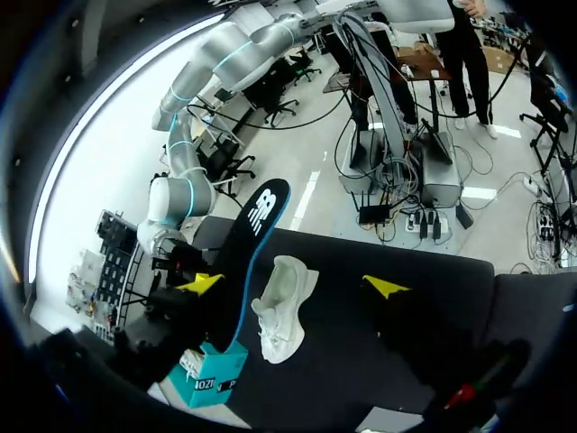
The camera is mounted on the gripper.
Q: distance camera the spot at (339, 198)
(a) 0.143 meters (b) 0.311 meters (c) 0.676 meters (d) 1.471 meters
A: (d) 1.471 meters
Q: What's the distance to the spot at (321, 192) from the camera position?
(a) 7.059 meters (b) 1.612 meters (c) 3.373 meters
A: (b) 1.612 meters
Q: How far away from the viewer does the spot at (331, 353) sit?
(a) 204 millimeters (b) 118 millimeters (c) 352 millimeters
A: (c) 352 millimeters
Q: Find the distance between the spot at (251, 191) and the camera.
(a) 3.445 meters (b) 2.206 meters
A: (b) 2.206 meters
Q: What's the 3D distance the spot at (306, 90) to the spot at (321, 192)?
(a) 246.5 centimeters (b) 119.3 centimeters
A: (a) 246.5 centimeters
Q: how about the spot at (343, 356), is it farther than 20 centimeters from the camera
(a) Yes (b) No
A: (a) Yes
